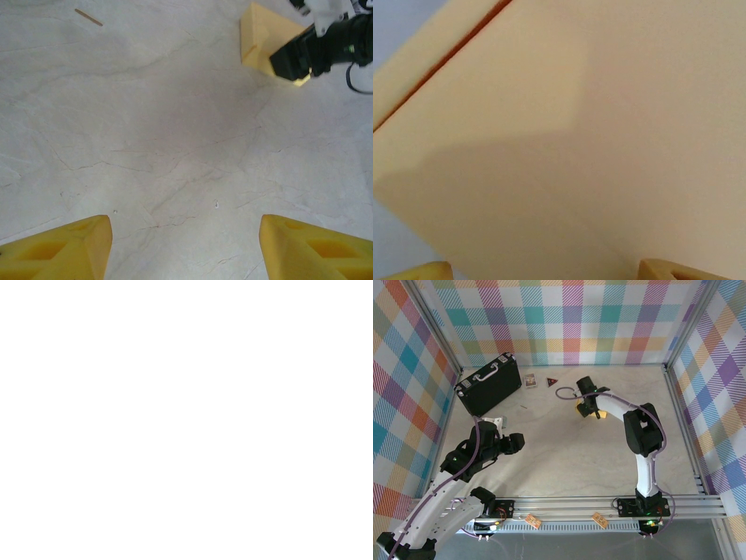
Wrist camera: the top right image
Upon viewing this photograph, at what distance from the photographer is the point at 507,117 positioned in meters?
0.082

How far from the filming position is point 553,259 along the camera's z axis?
87 mm

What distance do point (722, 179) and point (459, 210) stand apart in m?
0.065

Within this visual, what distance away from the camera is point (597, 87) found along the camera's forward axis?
87mm

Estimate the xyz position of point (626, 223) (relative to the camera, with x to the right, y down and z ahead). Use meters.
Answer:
(0.016, 0.020, 0.090)

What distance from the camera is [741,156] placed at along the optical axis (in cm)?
9.6

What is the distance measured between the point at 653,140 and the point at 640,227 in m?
0.022

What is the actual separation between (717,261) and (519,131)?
6.1 centimetres

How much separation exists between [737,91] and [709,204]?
0.096 feet

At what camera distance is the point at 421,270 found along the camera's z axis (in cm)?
8.3

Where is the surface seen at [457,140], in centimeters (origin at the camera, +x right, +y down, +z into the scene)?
(-2.2, 0.0, 8.0)

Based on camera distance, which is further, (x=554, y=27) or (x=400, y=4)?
(x=400, y=4)

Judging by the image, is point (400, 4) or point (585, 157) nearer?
point (585, 157)

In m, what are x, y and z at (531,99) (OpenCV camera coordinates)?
(-0.006, -0.009, 0.083)

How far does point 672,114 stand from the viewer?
9.1cm

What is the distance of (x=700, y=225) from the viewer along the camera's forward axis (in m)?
0.094

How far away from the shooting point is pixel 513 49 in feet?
0.267

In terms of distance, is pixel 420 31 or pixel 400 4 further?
pixel 400 4

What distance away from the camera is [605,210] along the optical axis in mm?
89
